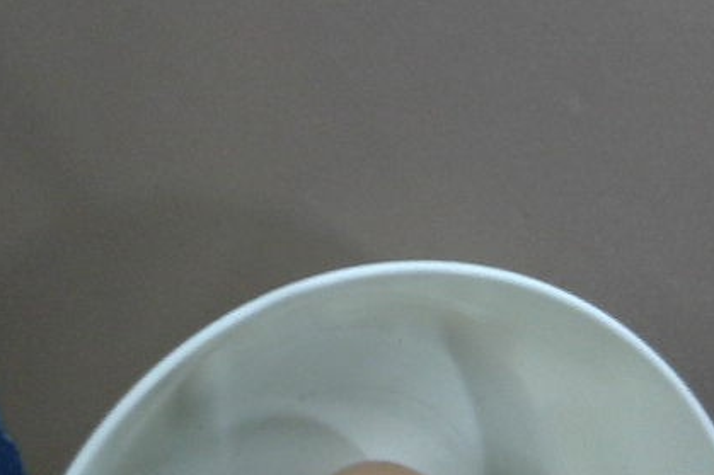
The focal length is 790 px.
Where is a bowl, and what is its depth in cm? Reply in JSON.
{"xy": [595, 434], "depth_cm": 15.6}
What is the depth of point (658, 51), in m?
0.183
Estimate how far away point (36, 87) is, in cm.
15.9
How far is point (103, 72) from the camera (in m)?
0.161
